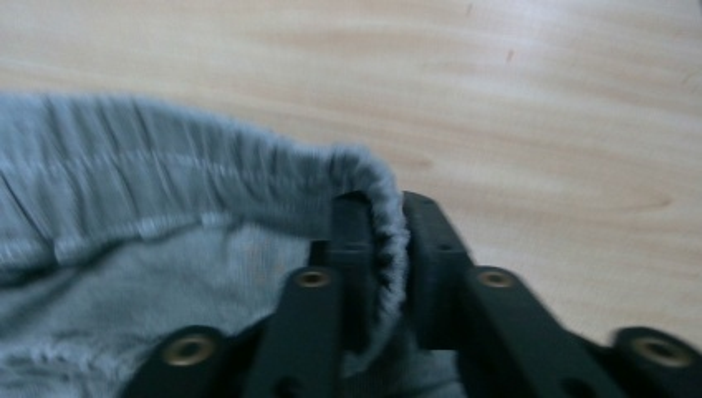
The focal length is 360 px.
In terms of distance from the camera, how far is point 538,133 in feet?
0.50

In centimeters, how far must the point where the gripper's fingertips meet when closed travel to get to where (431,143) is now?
5.2

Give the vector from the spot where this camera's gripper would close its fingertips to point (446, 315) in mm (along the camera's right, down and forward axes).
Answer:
(12, 17, -34)

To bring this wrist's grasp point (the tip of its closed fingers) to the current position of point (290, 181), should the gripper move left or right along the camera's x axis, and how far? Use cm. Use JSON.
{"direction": "left", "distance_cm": 2.8}

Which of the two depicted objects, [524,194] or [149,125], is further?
[524,194]

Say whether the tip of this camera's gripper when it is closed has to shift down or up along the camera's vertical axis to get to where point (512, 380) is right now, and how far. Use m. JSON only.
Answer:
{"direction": "down", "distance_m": 0.019}

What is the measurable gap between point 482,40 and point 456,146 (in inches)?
2.38

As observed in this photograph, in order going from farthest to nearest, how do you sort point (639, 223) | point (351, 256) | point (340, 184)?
1. point (639, 223)
2. point (340, 184)
3. point (351, 256)

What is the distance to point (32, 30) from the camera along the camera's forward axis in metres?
0.15

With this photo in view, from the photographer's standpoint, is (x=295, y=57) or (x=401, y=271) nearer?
(x=401, y=271)

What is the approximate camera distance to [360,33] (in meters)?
0.17

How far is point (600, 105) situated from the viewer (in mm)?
160

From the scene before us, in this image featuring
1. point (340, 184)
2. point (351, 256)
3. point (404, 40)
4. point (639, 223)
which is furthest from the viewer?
point (404, 40)

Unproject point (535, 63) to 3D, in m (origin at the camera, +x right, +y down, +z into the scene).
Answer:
(0.086, -0.063, 0.165)

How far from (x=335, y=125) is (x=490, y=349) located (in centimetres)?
10.7

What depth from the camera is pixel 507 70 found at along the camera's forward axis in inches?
6.41

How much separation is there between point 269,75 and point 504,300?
0.425 feet

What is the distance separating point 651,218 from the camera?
0.465ft

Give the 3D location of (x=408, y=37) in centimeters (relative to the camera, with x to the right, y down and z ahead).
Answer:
(2.7, -7.5, 16.6)

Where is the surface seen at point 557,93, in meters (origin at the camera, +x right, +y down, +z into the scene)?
(0.093, -0.048, 0.160)

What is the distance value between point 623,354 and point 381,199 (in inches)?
2.37

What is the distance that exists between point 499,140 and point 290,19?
10.8cm

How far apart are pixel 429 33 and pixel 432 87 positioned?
0.099 feet

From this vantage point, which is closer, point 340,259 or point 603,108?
point 340,259

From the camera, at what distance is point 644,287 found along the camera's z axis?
5.17 inches

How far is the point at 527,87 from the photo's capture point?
0.526 ft

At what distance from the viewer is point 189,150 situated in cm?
11.0
